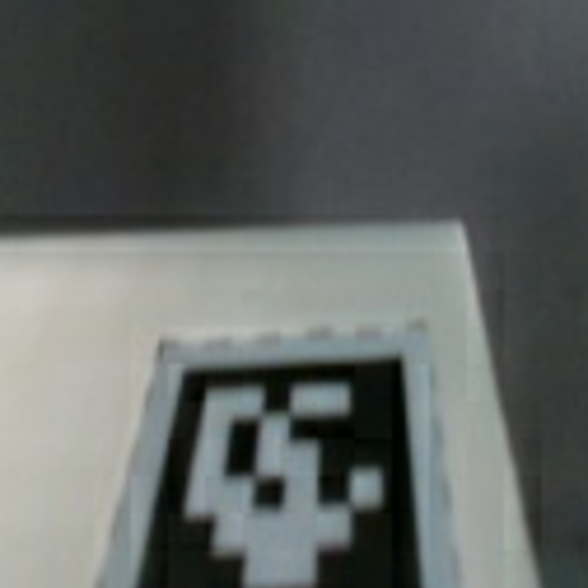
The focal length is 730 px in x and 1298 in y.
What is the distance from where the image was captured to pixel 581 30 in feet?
0.42

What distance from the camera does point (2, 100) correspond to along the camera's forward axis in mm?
136

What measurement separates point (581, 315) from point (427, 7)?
49mm

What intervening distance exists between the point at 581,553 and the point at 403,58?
0.255 feet

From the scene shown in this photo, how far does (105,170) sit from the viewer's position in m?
0.14

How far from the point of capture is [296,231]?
137 mm

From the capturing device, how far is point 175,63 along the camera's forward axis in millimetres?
133

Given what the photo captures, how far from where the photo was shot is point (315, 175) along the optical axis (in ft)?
0.45

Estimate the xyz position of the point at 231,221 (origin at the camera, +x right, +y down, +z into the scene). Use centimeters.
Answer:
(-1.2, -0.8, 14.1)

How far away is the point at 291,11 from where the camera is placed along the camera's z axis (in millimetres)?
129

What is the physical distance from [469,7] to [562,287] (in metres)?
0.04

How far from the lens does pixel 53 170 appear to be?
14.0 cm

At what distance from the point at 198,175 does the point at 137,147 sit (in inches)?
0.44

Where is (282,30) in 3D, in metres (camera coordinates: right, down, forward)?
(-0.002, -0.026, 0.130)

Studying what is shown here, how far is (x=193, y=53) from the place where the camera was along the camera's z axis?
0.433 feet

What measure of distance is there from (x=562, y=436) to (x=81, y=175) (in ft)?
0.33

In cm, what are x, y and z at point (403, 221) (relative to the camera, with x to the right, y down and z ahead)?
(2.1, -0.8, 13.9)

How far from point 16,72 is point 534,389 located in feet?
0.34
